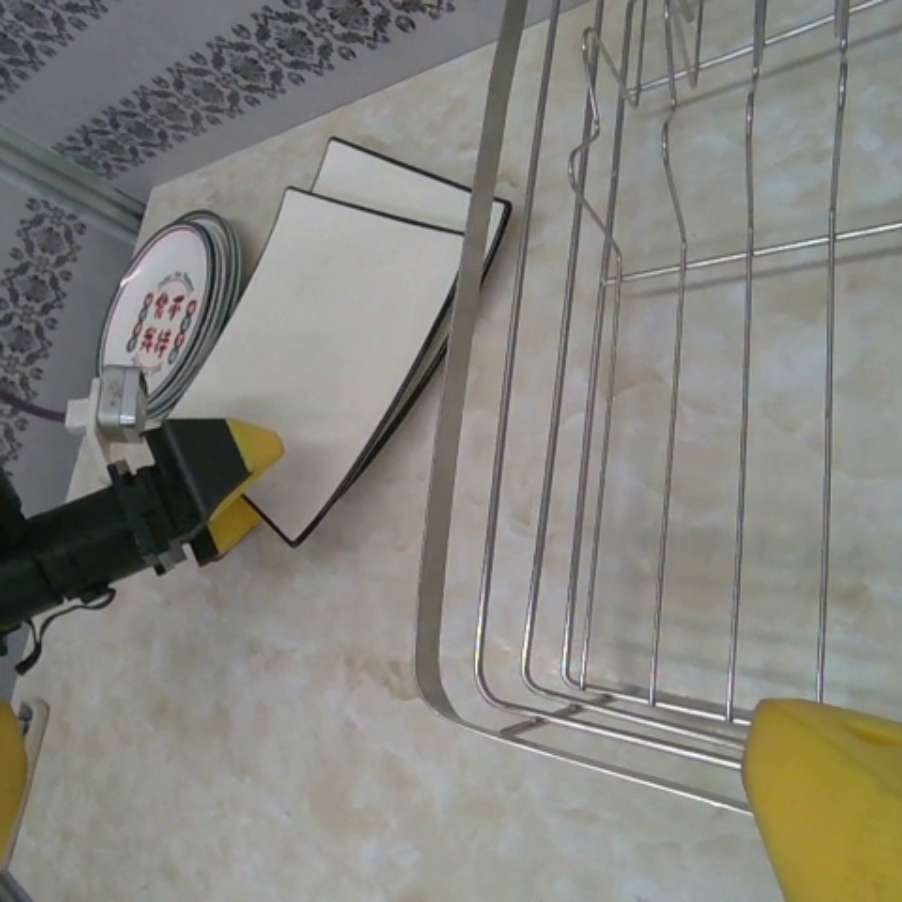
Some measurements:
lateral correction for the dish rack near (707,489) ... Right.
